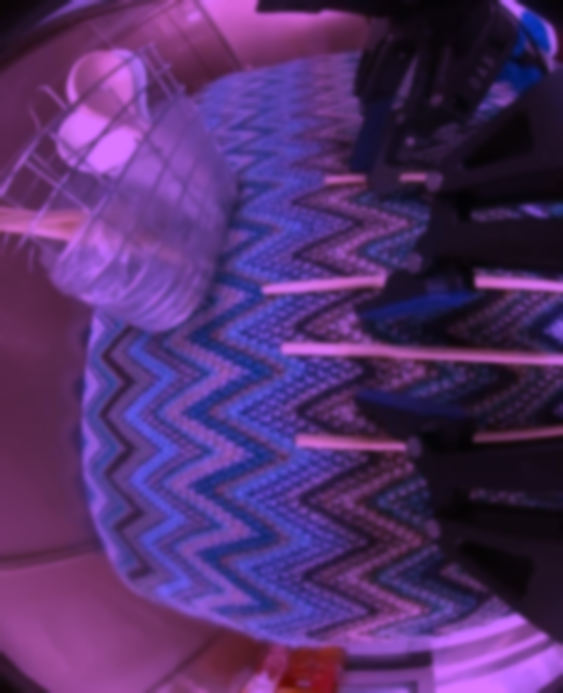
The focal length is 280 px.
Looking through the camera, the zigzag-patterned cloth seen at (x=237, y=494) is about 12.8 cm away.
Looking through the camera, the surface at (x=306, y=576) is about 10.0 cm away.
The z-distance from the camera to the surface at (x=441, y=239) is 6.5 cm.
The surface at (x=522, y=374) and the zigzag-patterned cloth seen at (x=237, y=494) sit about 15.8 cm from each other.
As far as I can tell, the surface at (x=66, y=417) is 17.5 cm from the camera.
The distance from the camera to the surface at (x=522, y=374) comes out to 9.7 cm.
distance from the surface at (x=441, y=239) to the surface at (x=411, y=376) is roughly 7.0 cm
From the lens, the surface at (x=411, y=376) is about 11.7 cm away.
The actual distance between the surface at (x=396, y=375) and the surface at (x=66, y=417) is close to 24.4 cm.
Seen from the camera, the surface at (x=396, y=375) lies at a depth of 12.0 cm.
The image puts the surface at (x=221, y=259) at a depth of 16.8 cm.
